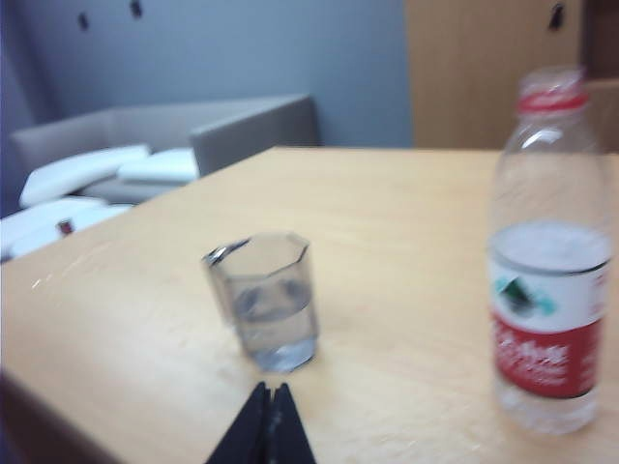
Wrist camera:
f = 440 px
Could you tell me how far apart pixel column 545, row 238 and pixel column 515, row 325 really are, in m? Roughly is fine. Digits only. 0.06
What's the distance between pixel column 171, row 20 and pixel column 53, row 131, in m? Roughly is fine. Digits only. 1.29
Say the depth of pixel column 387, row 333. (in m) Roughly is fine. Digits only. 0.41
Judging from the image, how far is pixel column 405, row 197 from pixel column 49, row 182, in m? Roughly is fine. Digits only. 2.68
